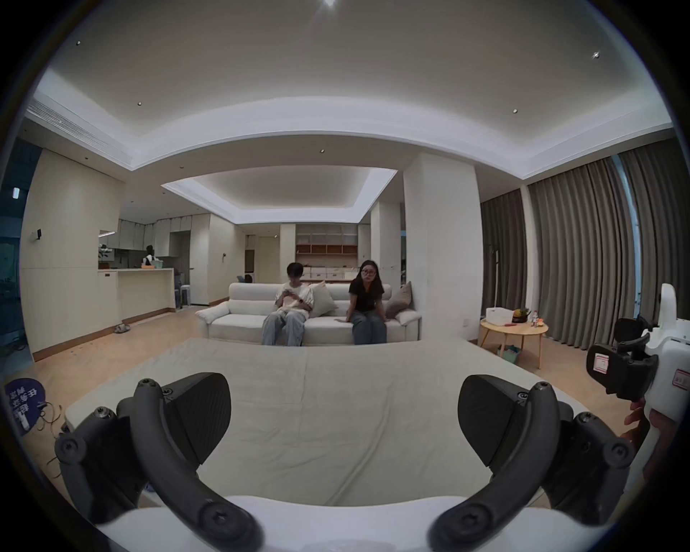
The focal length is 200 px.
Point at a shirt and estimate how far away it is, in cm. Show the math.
Pixel: (367, 299)
Endpoints: (349, 293), (377, 300)
Size in pixels = sqrt((377 - 349)^2 + (300 - 293)^2) = 29 px
Real size ≈ 32.4 cm
Distance = focal length * real size / size in pixels = 200 * 32.4 / 29 = 223.4 cm
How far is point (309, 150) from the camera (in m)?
2.072
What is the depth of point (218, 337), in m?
2.046
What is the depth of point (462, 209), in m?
2.065
